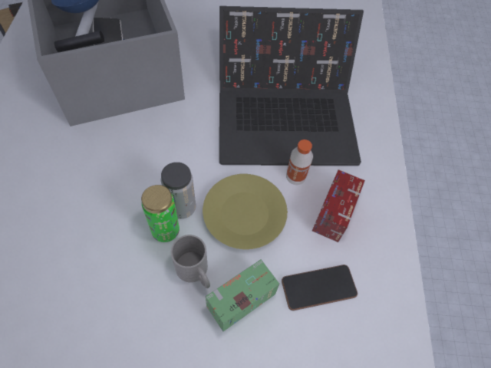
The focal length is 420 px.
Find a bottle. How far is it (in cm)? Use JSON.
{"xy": [299, 162], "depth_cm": 92.1}
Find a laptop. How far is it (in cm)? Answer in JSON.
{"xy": [287, 84], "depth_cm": 112.2}
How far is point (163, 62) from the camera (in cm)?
98.8
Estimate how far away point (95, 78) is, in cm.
95.7
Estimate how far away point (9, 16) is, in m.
2.21
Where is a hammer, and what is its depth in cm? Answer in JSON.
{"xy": [81, 34], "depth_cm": 98.0}
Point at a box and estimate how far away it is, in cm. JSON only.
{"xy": [242, 294], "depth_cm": 78.2}
